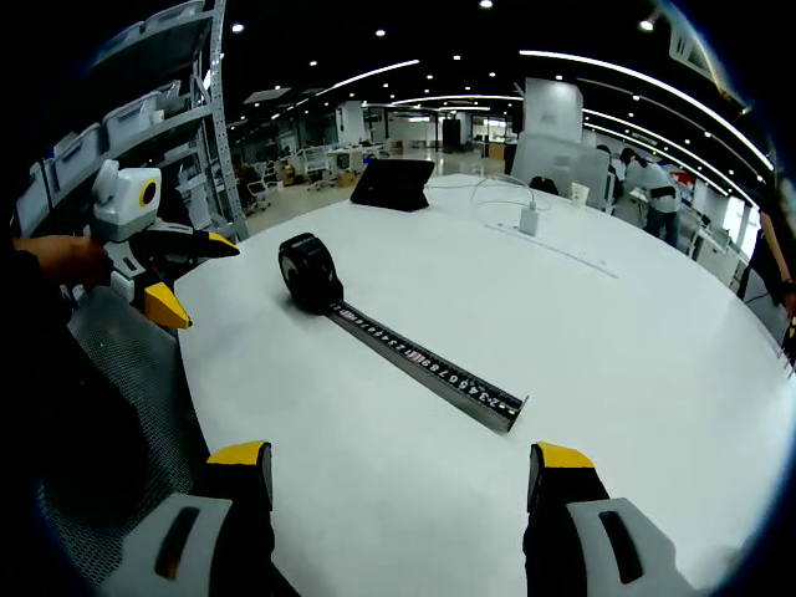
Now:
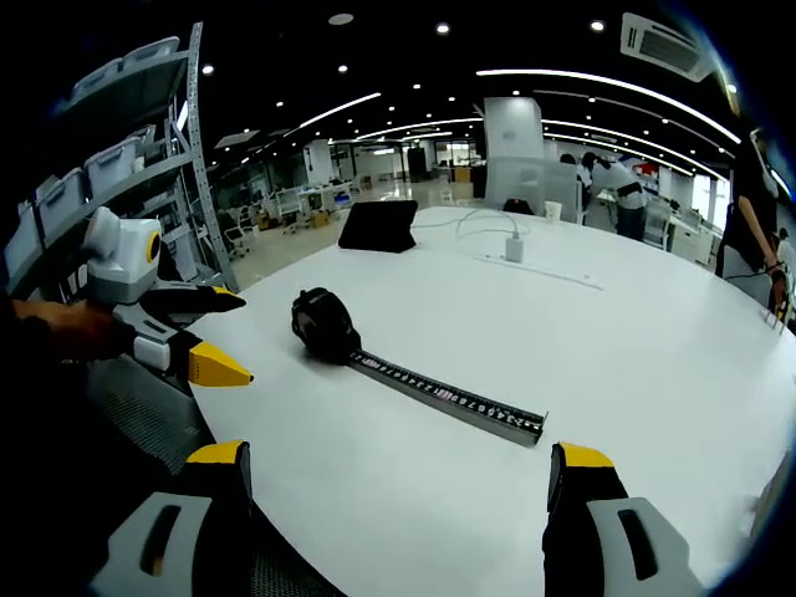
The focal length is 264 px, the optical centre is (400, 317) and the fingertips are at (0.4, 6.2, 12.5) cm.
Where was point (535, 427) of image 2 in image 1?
[511, 411]
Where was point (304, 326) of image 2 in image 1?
[288, 272]
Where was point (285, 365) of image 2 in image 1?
[267, 310]
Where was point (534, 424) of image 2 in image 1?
[510, 408]
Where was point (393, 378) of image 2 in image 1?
[367, 333]
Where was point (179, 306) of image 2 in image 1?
[173, 248]
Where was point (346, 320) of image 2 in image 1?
[327, 267]
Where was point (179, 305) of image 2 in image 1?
[172, 247]
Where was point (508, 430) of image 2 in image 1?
[478, 410]
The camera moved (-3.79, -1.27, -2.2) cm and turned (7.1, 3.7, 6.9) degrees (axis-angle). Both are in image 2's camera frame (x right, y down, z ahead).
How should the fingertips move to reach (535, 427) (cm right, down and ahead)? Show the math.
In image 1: (511, 411)
Lens distortion: too large to triangulate
Depth ≈ 19.6 cm
Right of the camera ≈ 11.9 cm
Down from the camera ≈ 9.7 cm
Offset = (right, down, depth) - fingertips = (11.9, 9.7, 19.6) - (0.4, 6.2, 12.5) = (11.5, 3.5, 7.1) cm
Is that point where the fingertips would close? no
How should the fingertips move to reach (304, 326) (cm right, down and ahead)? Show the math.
In image 1: (288, 272)
Lens distortion: too large to triangulate
Depth ≈ 31.6 cm
Right of the camera ≈ -12.1 cm
Down from the camera ≈ 1.1 cm
Offset = (right, down, depth) - fingertips = (-12.1, 1.1, 31.6) - (0.4, 6.2, 12.5) = (-12.5, -5.1, 19.1) cm
Is that point where the fingertips would close? no
